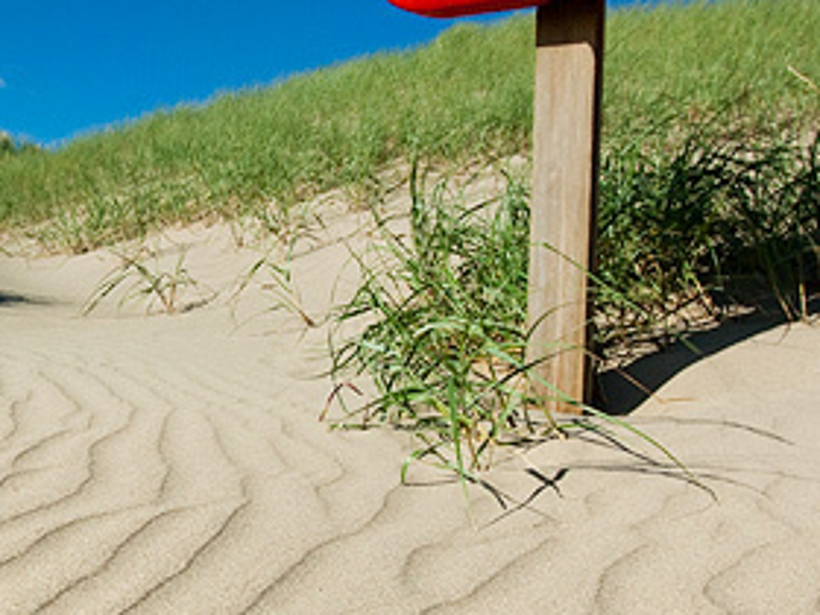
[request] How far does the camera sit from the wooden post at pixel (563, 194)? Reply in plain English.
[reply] About 2.41 metres from the camera.
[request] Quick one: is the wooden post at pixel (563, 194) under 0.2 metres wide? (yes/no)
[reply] Yes.
